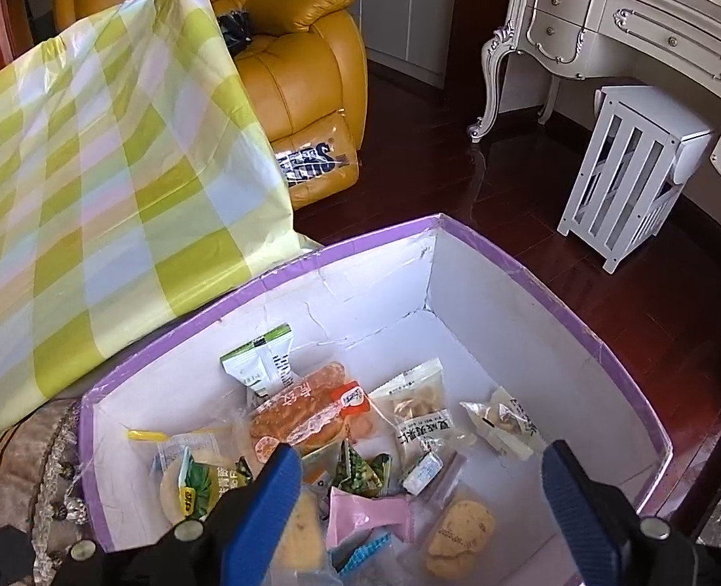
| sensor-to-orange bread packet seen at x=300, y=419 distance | 0.271 metres. |
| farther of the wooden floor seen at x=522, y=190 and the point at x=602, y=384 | The wooden floor seen at x=522, y=190. |
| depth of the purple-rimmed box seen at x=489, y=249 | 0.278 metres. |
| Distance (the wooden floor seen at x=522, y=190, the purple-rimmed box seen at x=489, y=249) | 1.141 metres. |
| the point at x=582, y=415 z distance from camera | 0.245 metres. |
